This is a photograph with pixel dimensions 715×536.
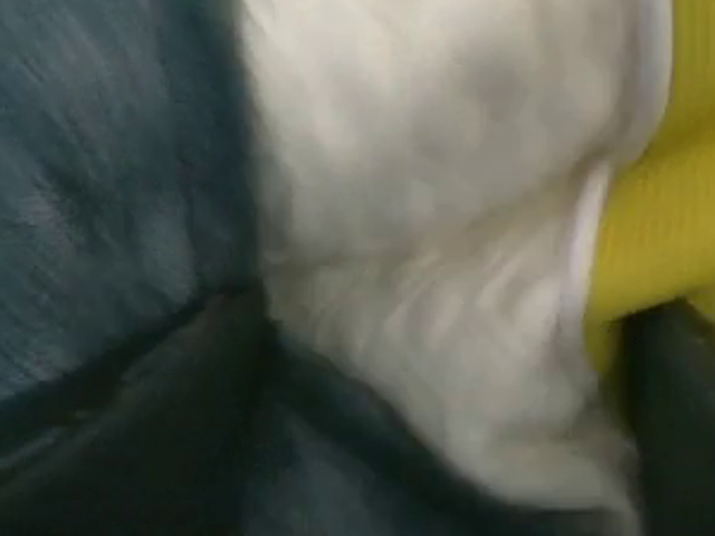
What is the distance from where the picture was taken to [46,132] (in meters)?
0.135

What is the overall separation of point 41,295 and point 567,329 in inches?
2.88

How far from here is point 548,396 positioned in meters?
0.131

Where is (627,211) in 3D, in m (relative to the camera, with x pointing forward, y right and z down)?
(0.121, 0.036, -0.007)

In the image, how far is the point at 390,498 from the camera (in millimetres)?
151

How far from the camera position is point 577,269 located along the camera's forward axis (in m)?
0.123

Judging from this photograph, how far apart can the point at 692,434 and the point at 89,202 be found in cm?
8.7

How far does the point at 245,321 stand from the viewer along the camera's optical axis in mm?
137

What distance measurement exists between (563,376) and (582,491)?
19 mm

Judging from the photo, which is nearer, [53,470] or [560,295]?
[53,470]

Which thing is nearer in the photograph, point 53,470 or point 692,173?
point 53,470

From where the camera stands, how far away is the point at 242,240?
0.467ft

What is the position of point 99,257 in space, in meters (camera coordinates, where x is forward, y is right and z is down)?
(0.138, -0.036, -0.002)

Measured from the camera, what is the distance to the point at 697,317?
0.118 meters

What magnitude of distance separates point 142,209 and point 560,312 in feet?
0.202

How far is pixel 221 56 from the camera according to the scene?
130 mm
